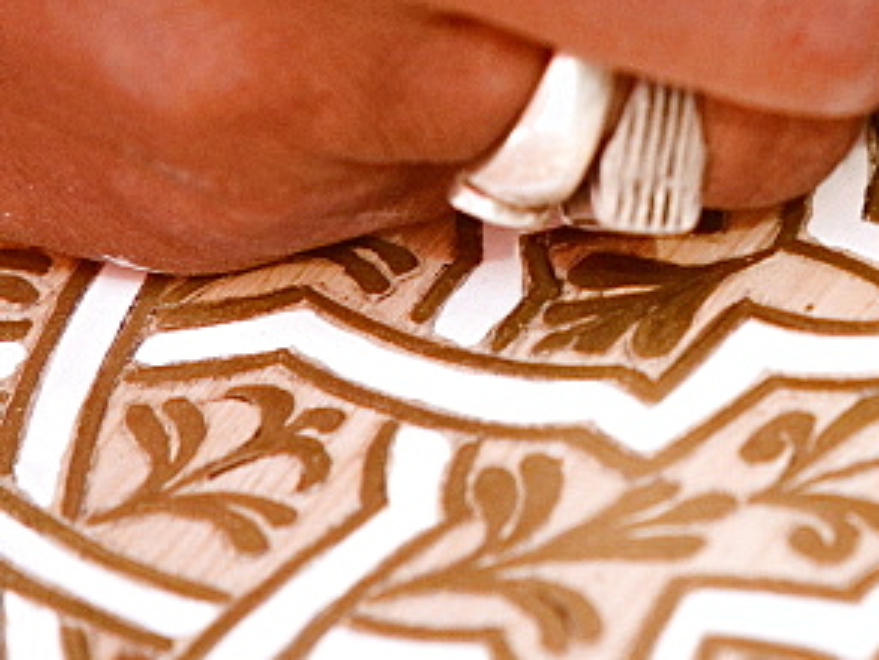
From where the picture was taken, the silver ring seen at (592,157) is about 400 mm away.
